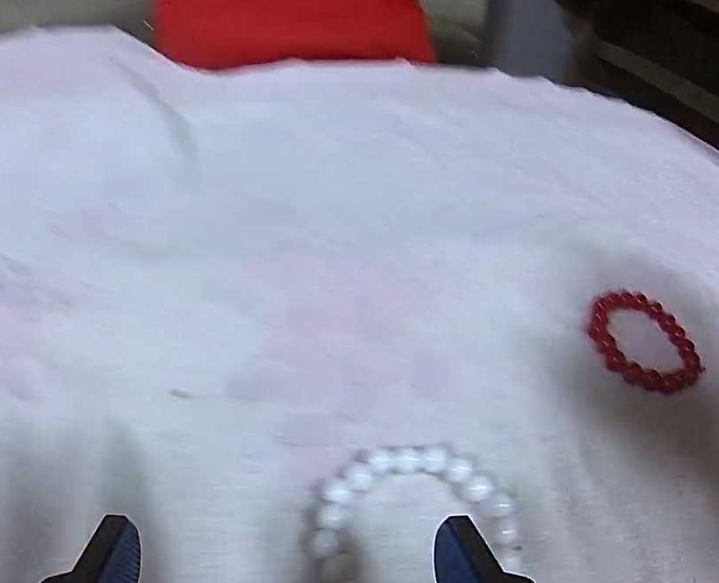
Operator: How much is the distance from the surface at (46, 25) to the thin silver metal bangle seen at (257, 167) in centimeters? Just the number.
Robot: not in frame
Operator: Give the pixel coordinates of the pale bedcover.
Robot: (126, 309)
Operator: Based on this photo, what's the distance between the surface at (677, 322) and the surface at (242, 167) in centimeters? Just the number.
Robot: 27
